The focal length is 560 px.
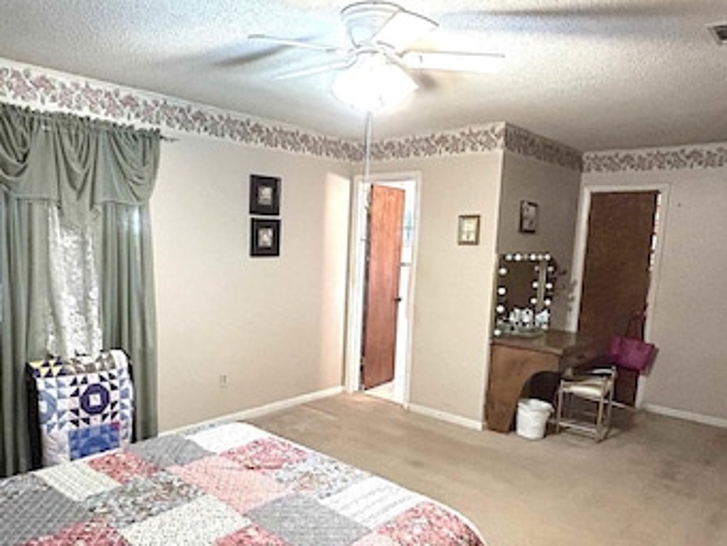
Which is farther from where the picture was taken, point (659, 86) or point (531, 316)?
point (531, 316)

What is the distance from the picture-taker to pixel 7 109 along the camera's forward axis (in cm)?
291

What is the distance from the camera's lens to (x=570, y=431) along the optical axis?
452 cm

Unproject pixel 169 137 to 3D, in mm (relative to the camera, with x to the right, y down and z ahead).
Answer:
(-1314, -888, 3751)

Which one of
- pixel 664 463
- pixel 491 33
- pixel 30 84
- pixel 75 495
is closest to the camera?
pixel 75 495

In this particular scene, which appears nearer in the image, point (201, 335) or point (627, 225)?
point (201, 335)

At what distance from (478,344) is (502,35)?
8.52ft

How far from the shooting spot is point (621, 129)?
4510mm

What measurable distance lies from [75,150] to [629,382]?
4922 millimetres

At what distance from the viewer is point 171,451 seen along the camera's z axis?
2.28m

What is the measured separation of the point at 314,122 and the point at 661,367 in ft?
12.3

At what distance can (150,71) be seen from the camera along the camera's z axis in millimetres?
3174

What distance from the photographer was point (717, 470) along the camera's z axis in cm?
386

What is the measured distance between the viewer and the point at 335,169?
505 centimetres

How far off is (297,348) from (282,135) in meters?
1.78

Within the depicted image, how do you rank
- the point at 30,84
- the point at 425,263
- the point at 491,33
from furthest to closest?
1. the point at 425,263
2. the point at 30,84
3. the point at 491,33

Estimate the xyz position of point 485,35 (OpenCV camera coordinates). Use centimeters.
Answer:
(50, -100, 256)

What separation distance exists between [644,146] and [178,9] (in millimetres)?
4286

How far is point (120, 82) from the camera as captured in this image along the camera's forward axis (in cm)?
341

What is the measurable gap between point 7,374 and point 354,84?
2434 mm

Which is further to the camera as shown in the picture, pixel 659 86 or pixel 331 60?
pixel 659 86

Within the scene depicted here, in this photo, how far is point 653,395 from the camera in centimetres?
526

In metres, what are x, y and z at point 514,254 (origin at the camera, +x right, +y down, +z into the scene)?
(1.21, -0.12, 4.74)
